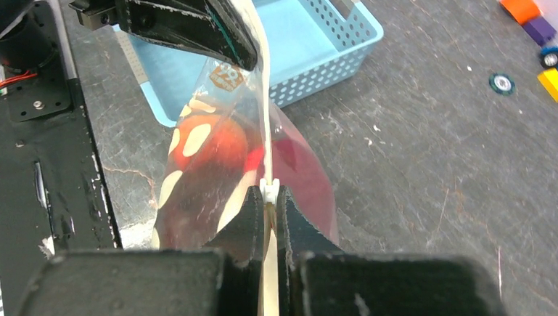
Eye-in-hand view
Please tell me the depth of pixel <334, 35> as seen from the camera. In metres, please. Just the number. 0.47
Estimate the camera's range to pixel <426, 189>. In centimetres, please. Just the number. 40
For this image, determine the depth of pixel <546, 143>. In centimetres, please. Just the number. 45
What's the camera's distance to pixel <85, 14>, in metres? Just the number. 0.17
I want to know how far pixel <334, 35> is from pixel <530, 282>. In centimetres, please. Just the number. 40
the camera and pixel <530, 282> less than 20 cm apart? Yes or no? no
